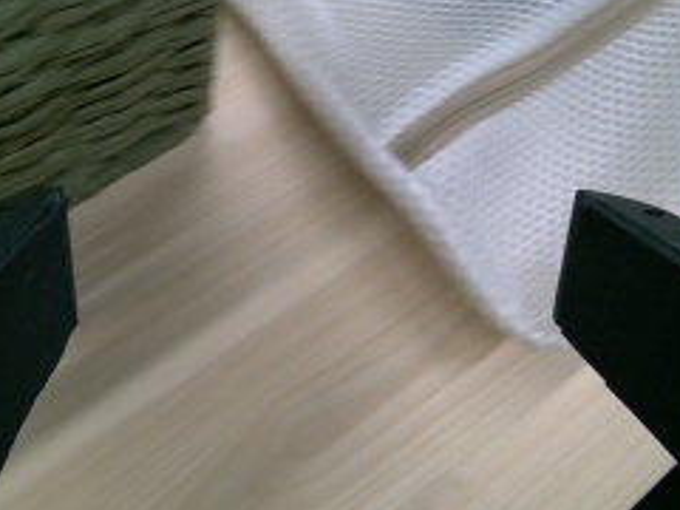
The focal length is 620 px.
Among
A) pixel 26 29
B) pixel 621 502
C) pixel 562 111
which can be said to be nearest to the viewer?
pixel 26 29

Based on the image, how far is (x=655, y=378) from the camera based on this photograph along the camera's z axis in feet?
0.295

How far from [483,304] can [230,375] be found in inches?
3.31

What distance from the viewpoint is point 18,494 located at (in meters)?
0.159

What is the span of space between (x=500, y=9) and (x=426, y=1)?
2.9cm

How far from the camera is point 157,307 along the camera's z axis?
0.181 meters

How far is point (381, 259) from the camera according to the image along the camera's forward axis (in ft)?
0.664

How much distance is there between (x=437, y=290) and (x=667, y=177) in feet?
0.338

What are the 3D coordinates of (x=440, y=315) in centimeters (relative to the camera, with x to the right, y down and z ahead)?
(3.1, 1.9, 20.1)

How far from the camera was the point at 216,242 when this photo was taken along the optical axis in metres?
0.191

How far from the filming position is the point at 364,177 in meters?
0.210

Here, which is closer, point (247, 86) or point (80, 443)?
point (80, 443)

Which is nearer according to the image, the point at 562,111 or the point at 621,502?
the point at 621,502

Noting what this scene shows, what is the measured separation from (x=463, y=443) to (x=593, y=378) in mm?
50

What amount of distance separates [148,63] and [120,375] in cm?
8.8

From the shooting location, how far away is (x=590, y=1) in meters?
0.249

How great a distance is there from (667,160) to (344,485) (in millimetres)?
169

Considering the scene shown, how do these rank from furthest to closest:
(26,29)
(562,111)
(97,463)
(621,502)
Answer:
(562,111) → (621,502) → (97,463) → (26,29)

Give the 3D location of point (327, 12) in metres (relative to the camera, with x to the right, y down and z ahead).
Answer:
(-0.005, -0.091, 0.227)

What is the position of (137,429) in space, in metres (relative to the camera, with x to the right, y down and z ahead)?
(-0.057, 0.049, 0.170)

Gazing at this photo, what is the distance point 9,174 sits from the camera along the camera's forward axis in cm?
15.1

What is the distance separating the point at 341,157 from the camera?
0.210 meters

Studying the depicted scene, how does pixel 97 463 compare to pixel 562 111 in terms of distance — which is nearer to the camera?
pixel 97 463
